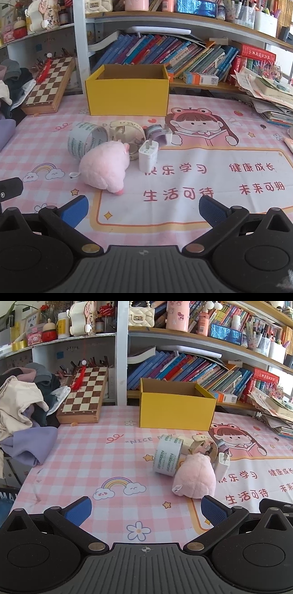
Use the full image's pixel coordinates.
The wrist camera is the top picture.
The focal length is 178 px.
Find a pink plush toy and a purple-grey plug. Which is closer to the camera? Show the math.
Pink plush toy: pixel (104, 167), depth ~ 27.6 cm
Purple-grey plug: pixel (159, 134), depth ~ 36.4 cm
Depths: 27.6 < 36.4
Answer: pink plush toy
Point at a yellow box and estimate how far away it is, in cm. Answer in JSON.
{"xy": [128, 97], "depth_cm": 48.7}
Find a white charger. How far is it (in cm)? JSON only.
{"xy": [147, 155], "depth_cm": 32.6}
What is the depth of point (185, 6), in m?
0.465
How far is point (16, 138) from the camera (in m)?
0.449
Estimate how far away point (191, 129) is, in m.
0.476
